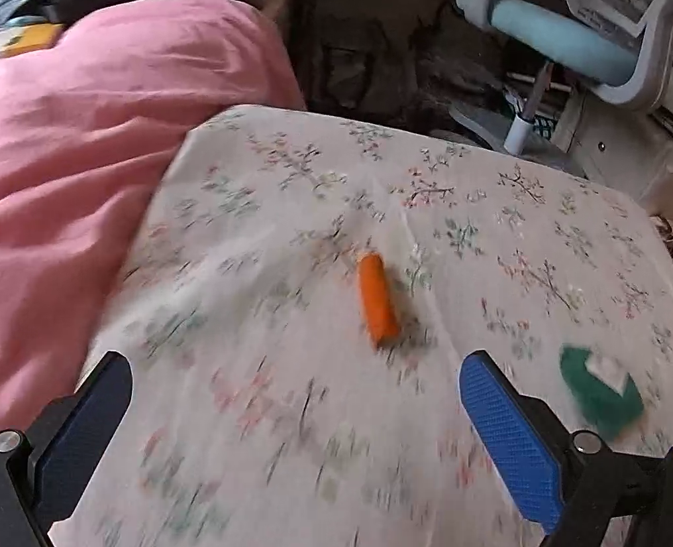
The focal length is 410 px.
For my depth test, please say which of the blue-grey desk chair at (593, 15) and pixel (480, 134) is the farther object. Answer in a sentence.
Out of the blue-grey desk chair at (593, 15) and pixel (480, 134), the one further from the camera is pixel (480, 134).

Straight-line distance, the floral tablecloth at (296, 473) to pixel (480, 134)? Answer in a sentence.
The distance separating the floral tablecloth at (296, 473) and pixel (480, 134) is roughly 96.3 cm.

Which is closer to the camera if you compare the orange wrapper at (378, 299) and the floral tablecloth at (296, 473)? Answer in a sentence.
Of the orange wrapper at (378, 299) and the floral tablecloth at (296, 473), nearest the camera position is the floral tablecloth.

What's the camera depth reading for the white label at (607, 372)? Answer in a sentence.
From the lens, the white label at (607, 372) is about 20.4 cm away.

